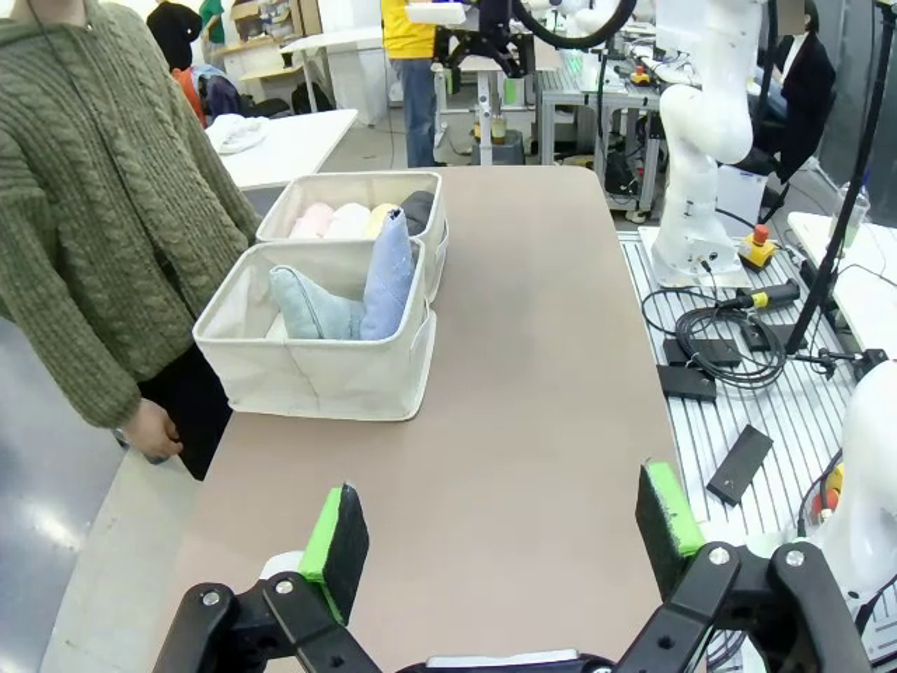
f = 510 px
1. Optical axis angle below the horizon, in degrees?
43°
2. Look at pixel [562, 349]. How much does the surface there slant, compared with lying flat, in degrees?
0°
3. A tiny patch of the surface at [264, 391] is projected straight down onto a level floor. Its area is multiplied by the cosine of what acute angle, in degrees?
88°
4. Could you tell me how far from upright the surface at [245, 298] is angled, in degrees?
7°
